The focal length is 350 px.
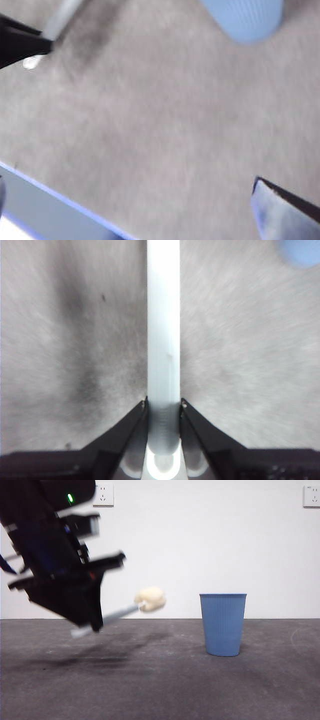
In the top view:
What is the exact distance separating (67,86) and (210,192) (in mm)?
220

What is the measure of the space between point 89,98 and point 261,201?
329mm

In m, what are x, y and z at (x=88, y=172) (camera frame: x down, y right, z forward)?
(0.057, -0.077, 0.379)

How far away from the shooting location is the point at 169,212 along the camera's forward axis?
0.331 m

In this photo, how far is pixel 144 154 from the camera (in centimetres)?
36.0

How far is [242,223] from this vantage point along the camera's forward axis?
0.304 meters

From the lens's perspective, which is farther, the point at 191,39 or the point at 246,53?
the point at 191,39

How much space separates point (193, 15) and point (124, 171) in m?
0.184

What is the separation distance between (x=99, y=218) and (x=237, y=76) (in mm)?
197

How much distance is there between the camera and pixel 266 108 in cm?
32.8

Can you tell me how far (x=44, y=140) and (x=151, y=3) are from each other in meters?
0.207

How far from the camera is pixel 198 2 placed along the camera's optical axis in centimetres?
39.6

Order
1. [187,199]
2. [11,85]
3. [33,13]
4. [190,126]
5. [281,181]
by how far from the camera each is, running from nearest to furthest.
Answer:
[281,181] < [187,199] < [190,126] < [11,85] < [33,13]

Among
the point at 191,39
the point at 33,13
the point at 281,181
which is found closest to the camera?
the point at 281,181

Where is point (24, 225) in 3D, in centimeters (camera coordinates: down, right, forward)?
(12.5, -16.1, 41.4)

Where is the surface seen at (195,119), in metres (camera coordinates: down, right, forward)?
(0.000, 0.035, 0.351)

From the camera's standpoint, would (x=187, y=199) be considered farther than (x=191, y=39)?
No

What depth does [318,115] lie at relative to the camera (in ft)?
1.014

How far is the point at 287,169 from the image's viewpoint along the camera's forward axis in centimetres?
30.5

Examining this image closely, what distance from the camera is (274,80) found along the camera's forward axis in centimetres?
33.4

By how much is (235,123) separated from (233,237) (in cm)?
10.0

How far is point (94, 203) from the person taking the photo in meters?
0.364
